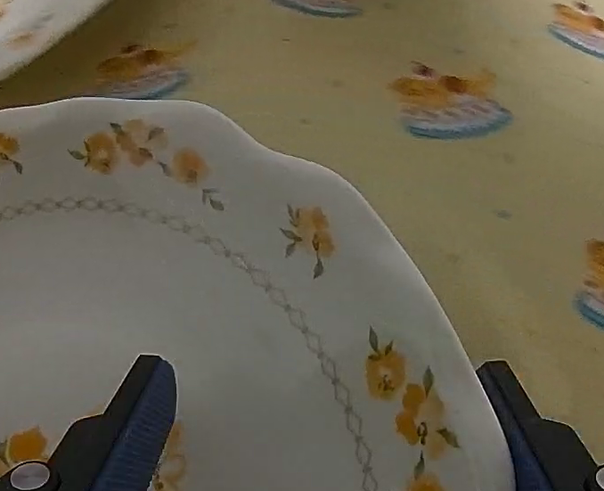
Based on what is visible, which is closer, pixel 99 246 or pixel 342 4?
pixel 99 246

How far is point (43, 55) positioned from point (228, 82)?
0.093 m

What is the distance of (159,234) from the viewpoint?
141 millimetres

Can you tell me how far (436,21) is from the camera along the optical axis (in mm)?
204

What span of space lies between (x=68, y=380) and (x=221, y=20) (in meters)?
0.153

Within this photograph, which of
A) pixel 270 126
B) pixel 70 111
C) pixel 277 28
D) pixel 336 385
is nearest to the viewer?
pixel 336 385

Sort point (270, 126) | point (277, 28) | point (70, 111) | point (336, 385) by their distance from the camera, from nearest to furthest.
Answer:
point (336, 385) < point (70, 111) < point (270, 126) < point (277, 28)

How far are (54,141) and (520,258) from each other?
14.0 cm

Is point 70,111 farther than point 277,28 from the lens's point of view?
No

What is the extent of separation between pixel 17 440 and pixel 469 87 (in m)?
0.186

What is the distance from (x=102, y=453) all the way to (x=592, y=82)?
0.671 ft

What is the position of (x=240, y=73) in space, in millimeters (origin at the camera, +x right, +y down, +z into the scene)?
(-23, -64, 196)

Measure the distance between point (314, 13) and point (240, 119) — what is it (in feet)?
0.203

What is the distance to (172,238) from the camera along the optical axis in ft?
0.459

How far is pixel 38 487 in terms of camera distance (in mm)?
72

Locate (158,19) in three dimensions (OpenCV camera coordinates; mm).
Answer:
(-62, -96, 216)

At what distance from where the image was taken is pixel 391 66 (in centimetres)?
19.4

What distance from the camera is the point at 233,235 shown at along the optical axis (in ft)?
0.437

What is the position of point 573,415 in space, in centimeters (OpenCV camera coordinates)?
(7.4, 4.8, 13.4)

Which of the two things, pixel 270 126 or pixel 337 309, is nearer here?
pixel 337 309

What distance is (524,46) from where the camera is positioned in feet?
0.642

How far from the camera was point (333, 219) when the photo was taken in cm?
11.8

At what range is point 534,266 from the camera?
15.4cm
